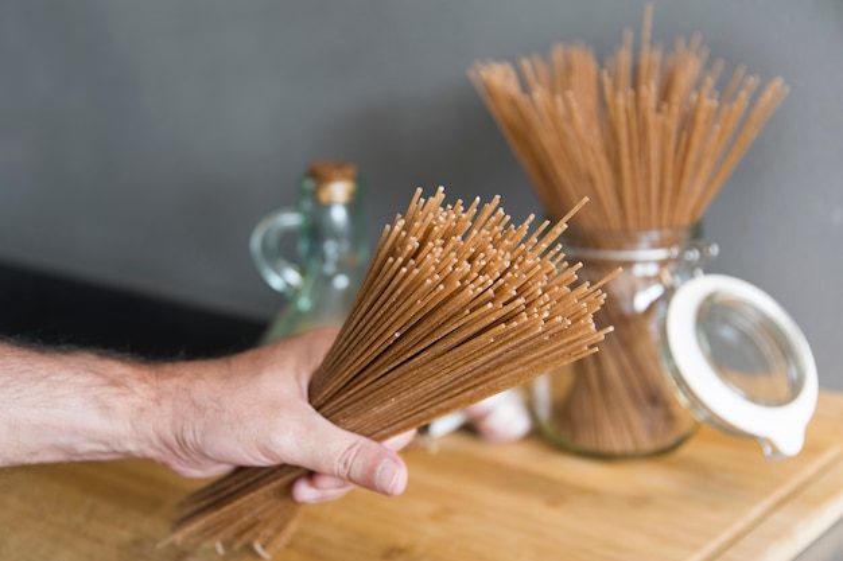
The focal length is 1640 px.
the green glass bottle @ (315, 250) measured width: 7.3 centimeters
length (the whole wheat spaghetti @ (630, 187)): 24.6 centimeters
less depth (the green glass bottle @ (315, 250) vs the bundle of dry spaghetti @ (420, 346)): The bundle of dry spaghetti
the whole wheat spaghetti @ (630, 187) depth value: 88.8 centimeters
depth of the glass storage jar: 86.7 centimeters
